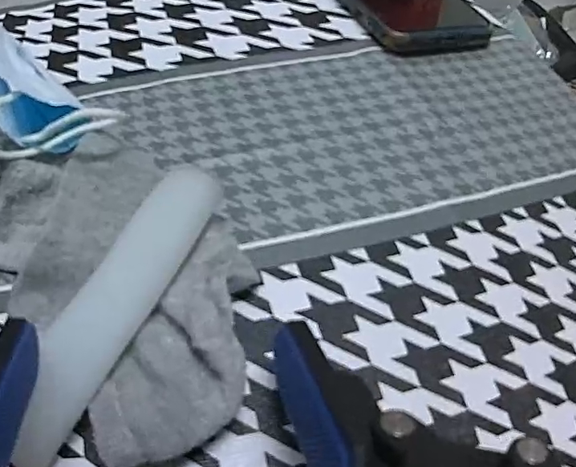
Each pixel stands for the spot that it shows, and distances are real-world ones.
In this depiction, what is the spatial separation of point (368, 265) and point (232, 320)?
0.052 m

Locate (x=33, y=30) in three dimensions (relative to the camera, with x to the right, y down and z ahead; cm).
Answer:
(-15.7, -13.1, 26.3)

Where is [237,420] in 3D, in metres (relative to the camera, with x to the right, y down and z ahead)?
(-0.012, 0.052, 0.131)

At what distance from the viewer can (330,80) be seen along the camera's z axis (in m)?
0.230

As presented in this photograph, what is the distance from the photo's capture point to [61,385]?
11.9cm

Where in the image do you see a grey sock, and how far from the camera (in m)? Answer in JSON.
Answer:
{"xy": [26, 210], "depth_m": 0.162}

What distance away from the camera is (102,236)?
0.510 ft

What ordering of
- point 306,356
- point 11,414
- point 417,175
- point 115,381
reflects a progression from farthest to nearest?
1. point 417,175
2. point 115,381
3. point 306,356
4. point 11,414

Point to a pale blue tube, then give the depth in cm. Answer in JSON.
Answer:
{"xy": [129, 281], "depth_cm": 13.7}

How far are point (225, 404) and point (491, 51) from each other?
0.797ft

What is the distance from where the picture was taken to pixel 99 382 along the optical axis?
0.125m

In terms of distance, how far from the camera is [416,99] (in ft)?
0.733

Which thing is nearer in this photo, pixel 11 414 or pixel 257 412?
pixel 11 414

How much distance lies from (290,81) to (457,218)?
10.4 cm

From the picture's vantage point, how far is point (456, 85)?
23.4 centimetres

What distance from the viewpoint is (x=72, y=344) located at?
124mm

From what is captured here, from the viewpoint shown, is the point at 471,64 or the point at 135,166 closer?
the point at 135,166

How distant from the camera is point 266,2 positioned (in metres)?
0.282

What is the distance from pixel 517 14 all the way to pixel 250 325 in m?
1.635
